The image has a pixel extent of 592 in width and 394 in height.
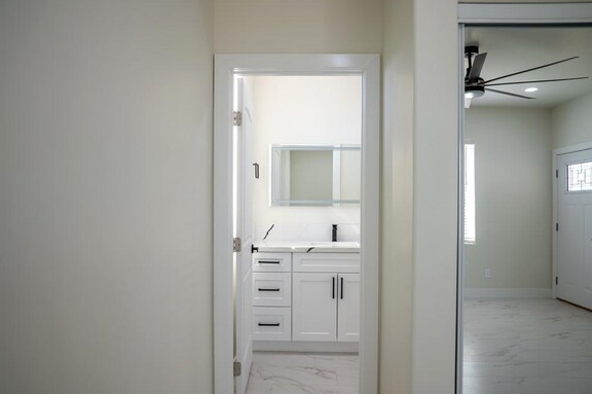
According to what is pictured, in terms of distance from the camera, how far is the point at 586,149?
147cm

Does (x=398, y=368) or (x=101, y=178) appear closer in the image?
(x=101, y=178)

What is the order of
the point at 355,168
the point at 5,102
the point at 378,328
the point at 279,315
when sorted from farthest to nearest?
the point at 355,168 > the point at 279,315 > the point at 378,328 > the point at 5,102

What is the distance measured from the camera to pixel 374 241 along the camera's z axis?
1.99 m

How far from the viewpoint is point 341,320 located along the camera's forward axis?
2966 millimetres

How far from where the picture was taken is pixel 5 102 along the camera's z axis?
0.77 meters

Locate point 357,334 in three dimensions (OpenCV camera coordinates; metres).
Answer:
(0.53, 1.20, 2.94)

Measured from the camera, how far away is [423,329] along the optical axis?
139 centimetres

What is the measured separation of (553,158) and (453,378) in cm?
104

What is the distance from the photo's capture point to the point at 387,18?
1.88 m

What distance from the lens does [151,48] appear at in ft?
4.26

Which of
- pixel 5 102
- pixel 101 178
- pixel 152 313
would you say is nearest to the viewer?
pixel 5 102

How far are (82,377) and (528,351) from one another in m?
1.70

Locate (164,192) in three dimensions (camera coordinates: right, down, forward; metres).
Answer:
(-0.54, -0.02, 1.41)

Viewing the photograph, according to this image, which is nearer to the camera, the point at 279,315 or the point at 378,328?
the point at 378,328

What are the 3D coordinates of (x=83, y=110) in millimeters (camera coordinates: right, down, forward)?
(-587, -239, 952)

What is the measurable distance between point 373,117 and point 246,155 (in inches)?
35.2

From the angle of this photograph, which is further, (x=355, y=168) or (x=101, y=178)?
(x=355, y=168)

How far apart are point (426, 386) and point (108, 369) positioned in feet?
3.90

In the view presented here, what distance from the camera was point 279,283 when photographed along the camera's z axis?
2.99 meters

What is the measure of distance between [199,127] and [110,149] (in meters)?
0.79

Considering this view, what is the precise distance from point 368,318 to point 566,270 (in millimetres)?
995

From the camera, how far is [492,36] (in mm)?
1474
